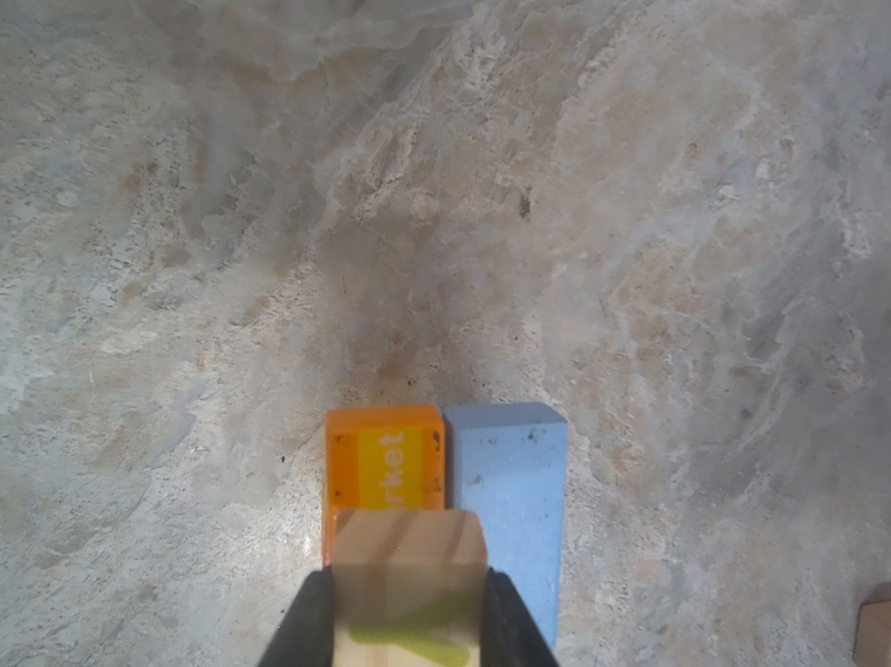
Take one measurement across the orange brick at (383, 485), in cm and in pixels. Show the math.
Real size ≈ 2.8 cm
Edges: (326, 485), (444, 485)
Apparent size = 444 - 326 = 118 px
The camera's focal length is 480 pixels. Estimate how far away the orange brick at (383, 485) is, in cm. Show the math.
Distance from the camera = focal length · real size / apparent size = 480 · 2.8 / 118 = 11.4 cm
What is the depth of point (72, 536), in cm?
16.7
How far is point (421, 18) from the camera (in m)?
0.156
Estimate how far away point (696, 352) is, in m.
0.190
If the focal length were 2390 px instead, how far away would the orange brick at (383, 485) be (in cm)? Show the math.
Distance from the camera = focal length · real size / apparent size = 2390 · 2.8 / 118 = 56.7 cm
